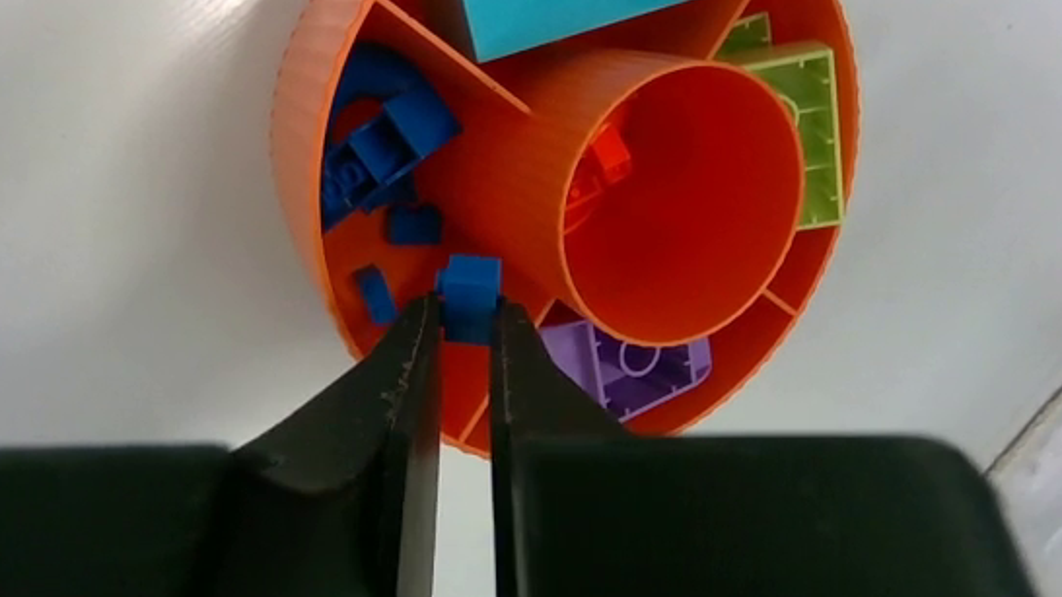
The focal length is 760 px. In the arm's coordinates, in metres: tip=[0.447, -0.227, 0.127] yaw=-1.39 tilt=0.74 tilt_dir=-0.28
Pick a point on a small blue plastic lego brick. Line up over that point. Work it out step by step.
Small blue plastic lego brick: at (411, 222)
Spot straight below the gripper: (376, 231)
Error right in the picture ≈ 0.010 m
Error up in the picture ≈ 0.002 m
Picture right, in the arm's axes = (cos(yaw), sin(yaw)) = (cos(-1.39), sin(-1.39)) = (0.180, -0.984)
Picture up, in the arm's axes = (-sin(yaw), cos(yaw)) = (0.984, 0.180)
Move = error right * picture right + error up * picture up = 0.010 * (0.180, -0.984) + 0.002 * (0.984, 0.180) = (0.004, -0.009) m
Goal = tip + move = (0.447, -0.227) + (0.004, -0.009) = (0.451, -0.236) m
Length of the move = sqrt(0.004^2 + (-0.009)^2) = 0.010 m
Lined up to begin with (within 0.02 m)? 0.010 < 0.02, so yes
